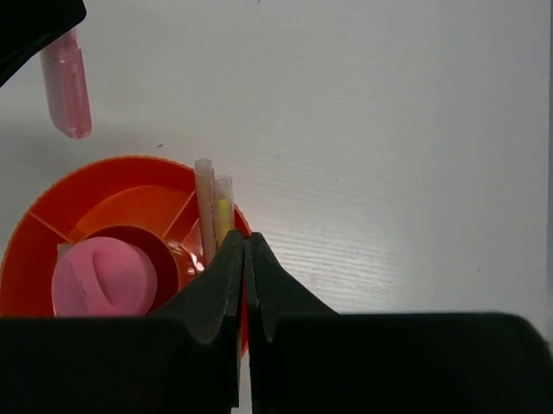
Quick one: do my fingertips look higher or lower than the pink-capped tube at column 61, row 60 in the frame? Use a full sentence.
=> The fingertips are lower in the frame.
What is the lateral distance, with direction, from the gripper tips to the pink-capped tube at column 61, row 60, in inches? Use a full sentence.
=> In the left-right direction, the pink-capped tube at column 61, row 60 is displaced from the claw by 3 in to the left.
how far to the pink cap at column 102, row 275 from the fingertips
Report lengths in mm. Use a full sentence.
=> Right now, the pink cap at column 102, row 275 is 71 mm from the gripper tips.
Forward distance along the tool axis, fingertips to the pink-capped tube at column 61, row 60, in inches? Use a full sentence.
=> The approach-axis offset between the TCP and the pink-capped tube at column 61, row 60 is 3 in.
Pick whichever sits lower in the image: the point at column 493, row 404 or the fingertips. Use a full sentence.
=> The point at column 493, row 404 is lower in the image.
